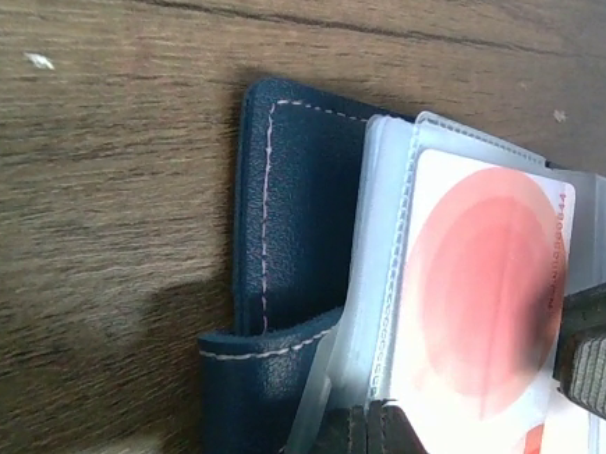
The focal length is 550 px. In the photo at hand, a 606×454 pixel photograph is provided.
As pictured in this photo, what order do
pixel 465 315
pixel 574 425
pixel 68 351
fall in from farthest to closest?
pixel 574 425 > pixel 465 315 > pixel 68 351

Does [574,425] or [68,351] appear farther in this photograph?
[574,425]

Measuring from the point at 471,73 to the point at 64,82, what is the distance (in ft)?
0.32

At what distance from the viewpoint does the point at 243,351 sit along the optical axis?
8.0 centimetres

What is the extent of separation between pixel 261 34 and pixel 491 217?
0.06 metres

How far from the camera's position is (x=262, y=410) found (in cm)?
8.1

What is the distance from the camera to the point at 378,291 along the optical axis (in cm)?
9.2

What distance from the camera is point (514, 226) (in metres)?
0.11

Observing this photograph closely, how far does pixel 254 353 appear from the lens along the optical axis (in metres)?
0.08

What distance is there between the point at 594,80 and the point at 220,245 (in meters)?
0.17

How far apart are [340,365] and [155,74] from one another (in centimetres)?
5.3

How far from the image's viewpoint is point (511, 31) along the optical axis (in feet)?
0.49

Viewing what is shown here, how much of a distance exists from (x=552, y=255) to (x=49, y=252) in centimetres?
10.3

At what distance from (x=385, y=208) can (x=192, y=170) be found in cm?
3.1

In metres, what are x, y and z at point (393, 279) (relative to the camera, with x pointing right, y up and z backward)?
(0.016, -0.009, -0.093)

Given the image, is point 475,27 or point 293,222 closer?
point 293,222

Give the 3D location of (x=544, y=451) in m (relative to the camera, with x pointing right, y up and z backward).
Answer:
(0.059, -0.056, -0.127)

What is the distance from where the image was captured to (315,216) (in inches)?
3.75

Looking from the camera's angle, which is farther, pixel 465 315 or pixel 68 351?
pixel 465 315

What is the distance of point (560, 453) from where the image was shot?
0.13m

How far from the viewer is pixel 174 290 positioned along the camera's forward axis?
83mm

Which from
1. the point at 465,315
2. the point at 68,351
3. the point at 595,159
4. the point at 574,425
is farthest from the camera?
the point at 595,159

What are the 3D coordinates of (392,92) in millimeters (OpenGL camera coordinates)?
(19, 29, -116)
